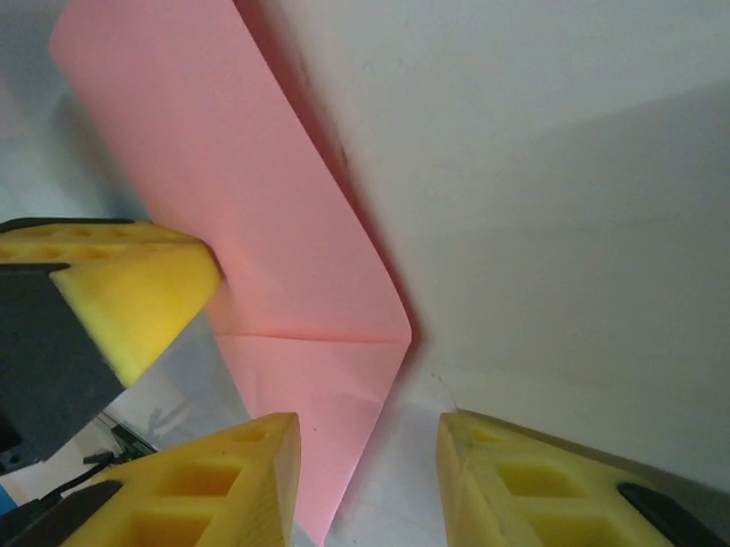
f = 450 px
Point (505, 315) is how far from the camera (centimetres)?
7.4 cm
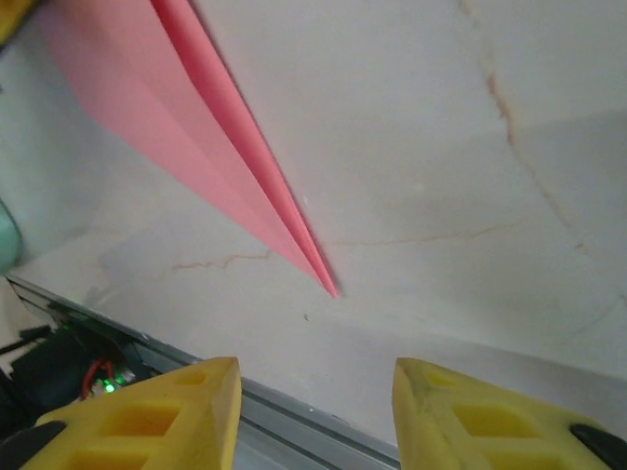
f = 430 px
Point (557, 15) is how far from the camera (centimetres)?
6.4 cm
